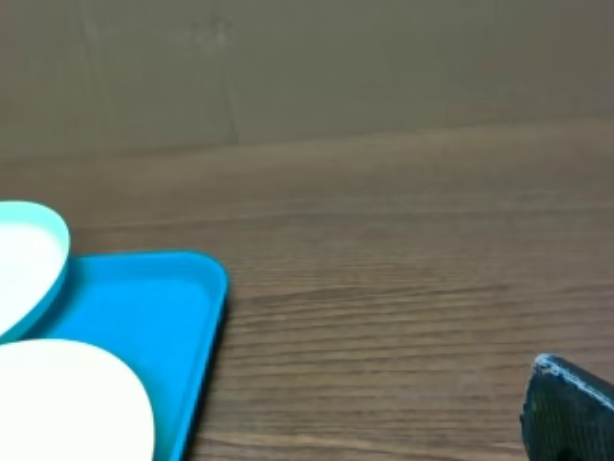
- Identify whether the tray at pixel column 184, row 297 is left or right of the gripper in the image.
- left
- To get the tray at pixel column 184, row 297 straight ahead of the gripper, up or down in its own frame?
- down
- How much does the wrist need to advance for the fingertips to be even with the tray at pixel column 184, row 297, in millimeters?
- about 275 mm
